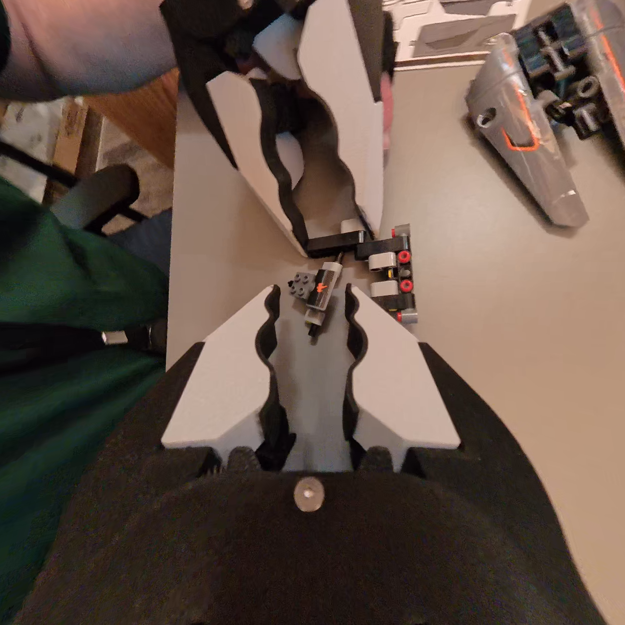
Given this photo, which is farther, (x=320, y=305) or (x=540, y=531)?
(x=320, y=305)

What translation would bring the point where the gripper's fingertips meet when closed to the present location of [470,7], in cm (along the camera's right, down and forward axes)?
(10.2, -18.3, 1.8)

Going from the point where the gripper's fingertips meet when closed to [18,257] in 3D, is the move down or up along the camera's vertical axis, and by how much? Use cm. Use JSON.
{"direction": "up", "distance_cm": 1.9}

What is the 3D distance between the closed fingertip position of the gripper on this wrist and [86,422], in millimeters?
164

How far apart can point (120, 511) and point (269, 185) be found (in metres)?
0.149

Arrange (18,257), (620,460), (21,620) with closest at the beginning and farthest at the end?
(21,620) → (620,460) → (18,257)

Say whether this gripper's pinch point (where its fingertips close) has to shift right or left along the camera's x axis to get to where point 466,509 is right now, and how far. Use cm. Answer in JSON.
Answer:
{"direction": "right", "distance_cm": 2.7}

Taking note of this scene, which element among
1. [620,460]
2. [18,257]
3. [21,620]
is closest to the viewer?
[21,620]

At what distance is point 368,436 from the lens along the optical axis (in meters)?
0.071

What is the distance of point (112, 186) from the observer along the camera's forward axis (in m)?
0.390

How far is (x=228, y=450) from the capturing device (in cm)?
6.4

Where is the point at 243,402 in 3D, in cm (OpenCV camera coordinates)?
(-1.9, 2.4, 7.1)

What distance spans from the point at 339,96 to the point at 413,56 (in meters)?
0.115

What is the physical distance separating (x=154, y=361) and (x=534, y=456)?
244mm

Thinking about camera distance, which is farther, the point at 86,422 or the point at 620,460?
the point at 86,422

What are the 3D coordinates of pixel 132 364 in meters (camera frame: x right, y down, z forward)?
(-0.131, 0.038, 0.191)

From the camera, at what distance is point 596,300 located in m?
0.123

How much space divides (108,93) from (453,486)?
399 millimetres

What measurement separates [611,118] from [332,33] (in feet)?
0.456

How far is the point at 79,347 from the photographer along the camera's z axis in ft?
0.542

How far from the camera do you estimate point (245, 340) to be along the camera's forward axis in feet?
0.302

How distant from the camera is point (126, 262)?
232 mm

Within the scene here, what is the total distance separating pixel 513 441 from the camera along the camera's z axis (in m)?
0.063

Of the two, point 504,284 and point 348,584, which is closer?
point 348,584

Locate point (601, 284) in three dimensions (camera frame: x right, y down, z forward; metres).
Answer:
(0.136, -0.013, 0.123)

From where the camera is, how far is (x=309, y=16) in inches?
4.17

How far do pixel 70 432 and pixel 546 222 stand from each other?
29.2 cm
